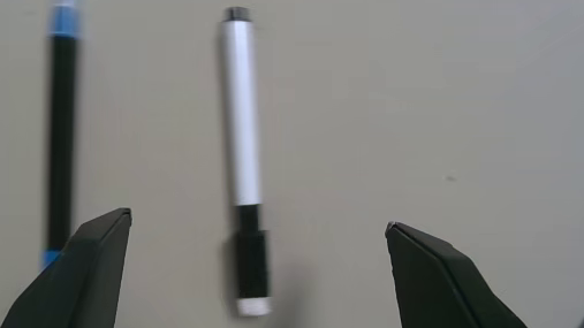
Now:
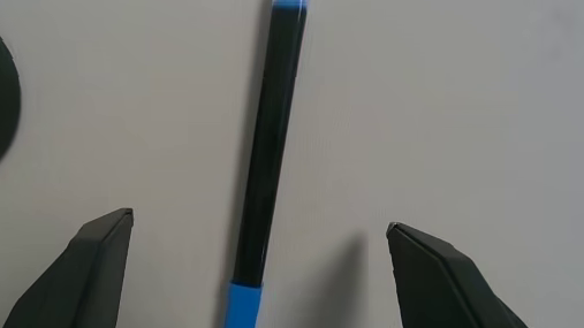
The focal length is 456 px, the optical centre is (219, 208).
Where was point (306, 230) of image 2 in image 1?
hidden
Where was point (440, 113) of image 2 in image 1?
[182, 139]
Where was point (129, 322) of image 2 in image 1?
out of view
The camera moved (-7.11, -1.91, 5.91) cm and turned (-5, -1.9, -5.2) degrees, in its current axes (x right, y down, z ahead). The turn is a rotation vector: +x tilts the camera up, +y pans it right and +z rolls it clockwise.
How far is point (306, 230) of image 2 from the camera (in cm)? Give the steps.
In image 1: hidden, so can't triangulate
Estimated depth: about 14.6 cm
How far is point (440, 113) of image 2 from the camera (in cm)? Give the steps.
In image 1: (182, 139)
Lens distortion: small
With the camera's turn undone = (182, 139) rotated by (5, 1.9, 5.2) degrees = (205, 95)
Disparity in x = 205 - 440 = -235 px
Pixels from centre = 205 - 219 = -14 px
Depth = (focal length * move right - pixels from centre * move ahead) / disparity = (456 * (-7.11) - (-14) * 5.91) / (-235) = (-3242.16 - (-82.74)) / (-235) = -3159.42 / (-235) = 13.4 cm
